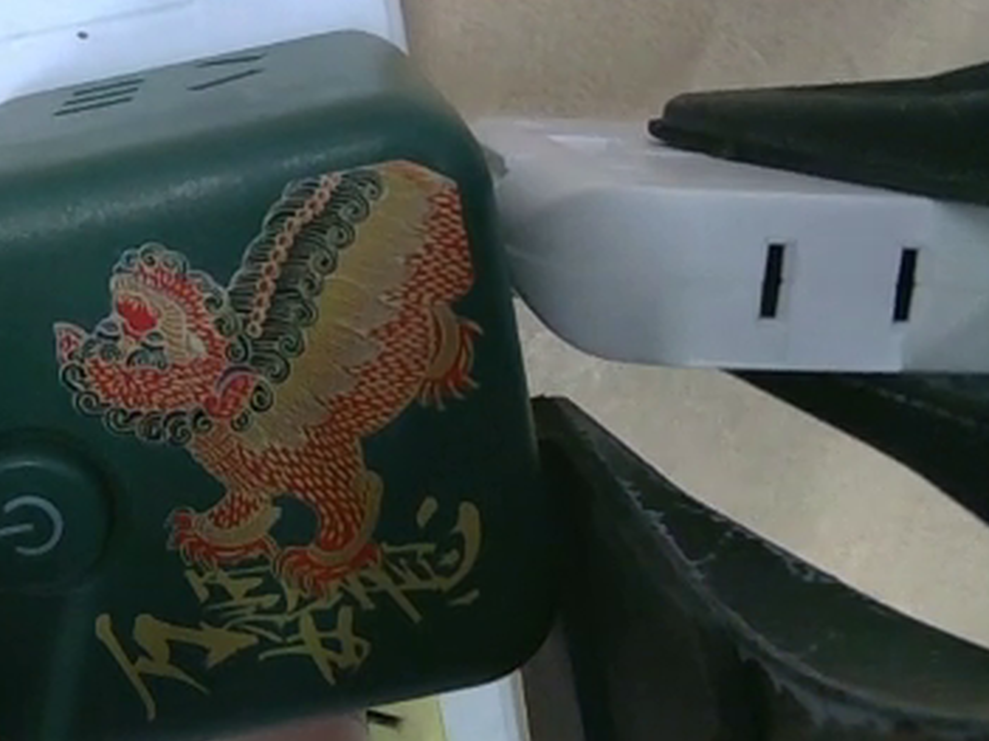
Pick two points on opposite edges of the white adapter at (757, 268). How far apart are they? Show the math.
True size: about 1.8 cm
Edge pixels: (737, 367), (778, 172)
Apparent size = sqrt((778 - 737)^2 + (367 - 172)^2) = 199 px
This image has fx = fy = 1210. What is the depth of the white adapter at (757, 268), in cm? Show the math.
Depth = focal length * true size / apparent size = 1210 * 1.8 / 199 = 10.9 cm
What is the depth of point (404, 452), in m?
0.104
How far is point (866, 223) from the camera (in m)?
0.108
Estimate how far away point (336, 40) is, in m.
0.142
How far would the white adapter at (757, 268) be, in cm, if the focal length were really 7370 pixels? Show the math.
Depth = focal length * true size / apparent size = 7370 * 1.8 / 199 = 66.7 cm
